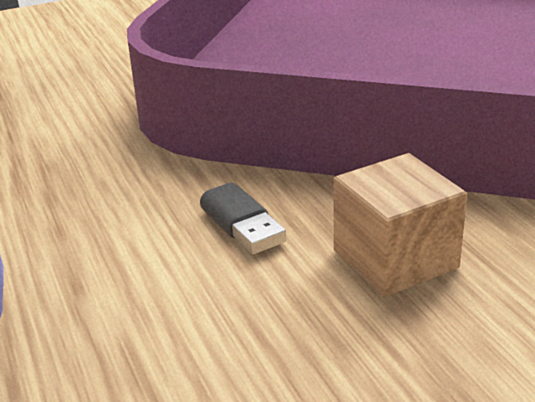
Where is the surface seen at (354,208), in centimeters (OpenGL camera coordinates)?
(2.4, -0.2, -22.3)

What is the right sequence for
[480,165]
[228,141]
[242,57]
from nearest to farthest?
[480,165] < [228,141] < [242,57]

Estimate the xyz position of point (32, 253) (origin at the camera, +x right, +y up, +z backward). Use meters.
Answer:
(-0.072, -0.016, -0.249)

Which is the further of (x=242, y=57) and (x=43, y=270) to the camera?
(x=242, y=57)

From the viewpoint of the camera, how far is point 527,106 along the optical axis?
24.6 centimetres

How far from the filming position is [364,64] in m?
0.353

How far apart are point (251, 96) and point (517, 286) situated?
107mm

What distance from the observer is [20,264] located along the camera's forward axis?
24.4cm

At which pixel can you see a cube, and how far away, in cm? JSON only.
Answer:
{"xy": [398, 223], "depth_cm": 21.1}

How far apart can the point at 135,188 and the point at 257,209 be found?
52mm

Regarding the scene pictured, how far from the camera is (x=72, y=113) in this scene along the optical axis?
0.331m

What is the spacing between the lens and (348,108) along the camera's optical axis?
0.869 ft

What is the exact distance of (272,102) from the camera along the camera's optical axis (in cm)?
27.2

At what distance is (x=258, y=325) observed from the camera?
216mm

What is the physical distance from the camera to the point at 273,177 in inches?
11.07

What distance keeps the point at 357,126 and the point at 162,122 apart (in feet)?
0.241

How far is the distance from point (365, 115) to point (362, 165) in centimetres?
1.9

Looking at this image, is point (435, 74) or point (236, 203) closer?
point (236, 203)
